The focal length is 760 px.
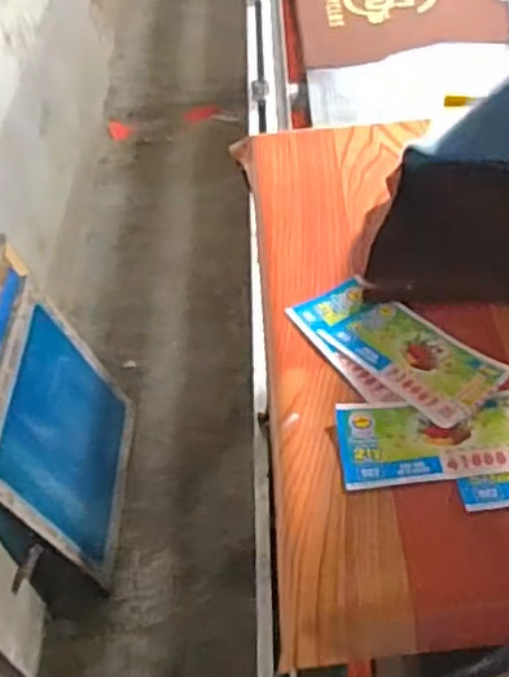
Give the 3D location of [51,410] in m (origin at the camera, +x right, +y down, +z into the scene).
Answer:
(-0.468, 0.177, 1.807)

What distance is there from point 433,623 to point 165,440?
6.088 feet

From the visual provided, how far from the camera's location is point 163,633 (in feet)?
5.428

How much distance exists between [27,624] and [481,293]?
4.705ft

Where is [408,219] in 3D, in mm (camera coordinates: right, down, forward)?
(116, -86, 570)

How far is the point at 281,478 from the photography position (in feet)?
1.470

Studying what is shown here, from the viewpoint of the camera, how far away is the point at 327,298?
55.6 centimetres

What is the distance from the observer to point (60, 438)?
180.4cm

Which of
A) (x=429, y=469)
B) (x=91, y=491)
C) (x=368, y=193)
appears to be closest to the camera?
(x=429, y=469)

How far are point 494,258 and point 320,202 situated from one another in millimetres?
161

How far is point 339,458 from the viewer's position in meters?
0.444

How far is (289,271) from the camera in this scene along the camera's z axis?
586 millimetres

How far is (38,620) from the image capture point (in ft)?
5.515

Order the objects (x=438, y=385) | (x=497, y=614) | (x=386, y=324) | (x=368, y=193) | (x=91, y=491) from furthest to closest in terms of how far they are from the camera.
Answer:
(x=91, y=491) > (x=368, y=193) > (x=386, y=324) > (x=438, y=385) > (x=497, y=614)

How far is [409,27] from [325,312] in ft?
5.269

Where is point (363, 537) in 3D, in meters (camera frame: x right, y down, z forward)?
(0.060, 0.111, 0.404)

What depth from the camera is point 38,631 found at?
66.09 inches

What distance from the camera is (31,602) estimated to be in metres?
1.666

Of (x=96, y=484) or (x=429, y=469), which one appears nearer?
(x=429, y=469)

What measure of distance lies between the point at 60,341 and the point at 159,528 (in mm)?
531

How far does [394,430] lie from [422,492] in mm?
49

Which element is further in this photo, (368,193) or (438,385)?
(368,193)

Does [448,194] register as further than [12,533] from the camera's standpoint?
No
